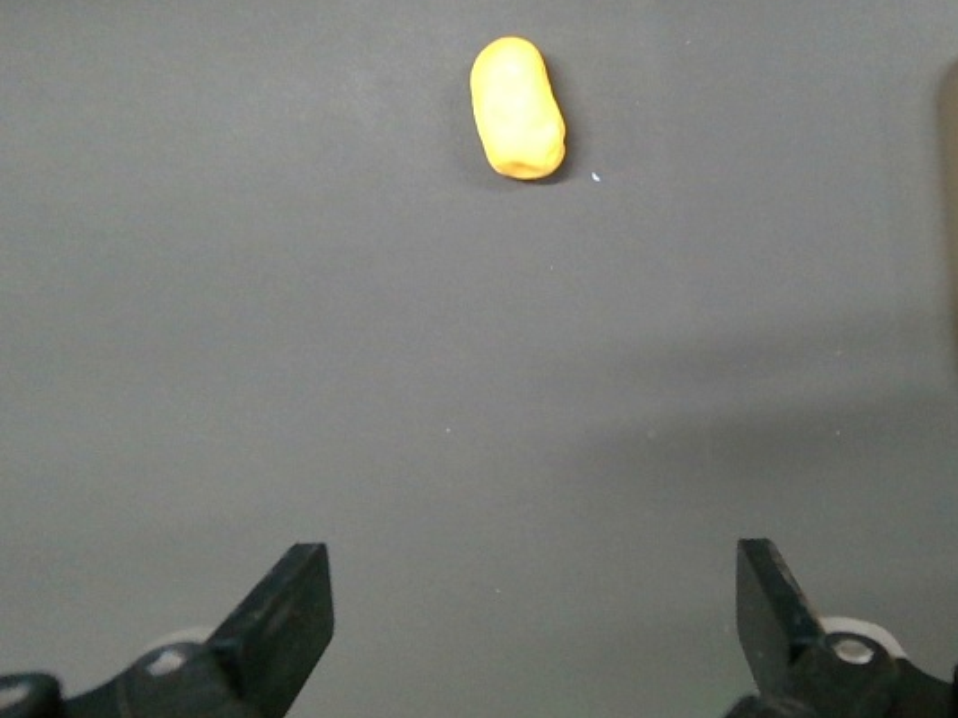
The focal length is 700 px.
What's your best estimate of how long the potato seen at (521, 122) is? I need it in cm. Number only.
9.5

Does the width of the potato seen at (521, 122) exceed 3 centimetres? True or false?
True

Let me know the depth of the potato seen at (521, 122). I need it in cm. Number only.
45.8

